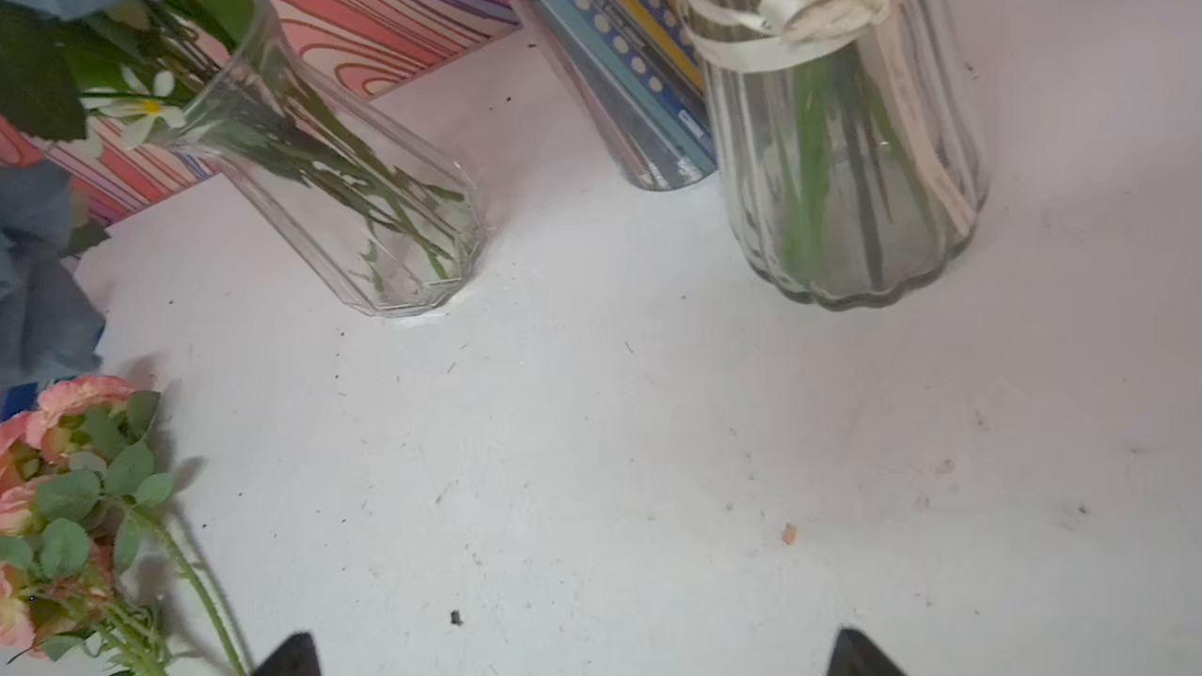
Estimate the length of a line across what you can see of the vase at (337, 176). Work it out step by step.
Real span ≈ 17.3 cm
Edges: (215, 73), (463, 283)
Span in the image = √((463 − 215)² + (283 − 73)²) = 325 px
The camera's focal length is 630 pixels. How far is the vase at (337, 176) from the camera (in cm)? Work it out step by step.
Distance = focal length × real span / span in the image = 630 × 17.3 / 325 = 33.5 cm
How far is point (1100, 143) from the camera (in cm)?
26.5
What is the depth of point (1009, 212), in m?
0.272
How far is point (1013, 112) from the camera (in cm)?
29.0
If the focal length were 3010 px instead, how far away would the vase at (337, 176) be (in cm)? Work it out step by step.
Distance = focal length × real span / span in the image = 3010 × 17.3 / 325 = 160.2 cm
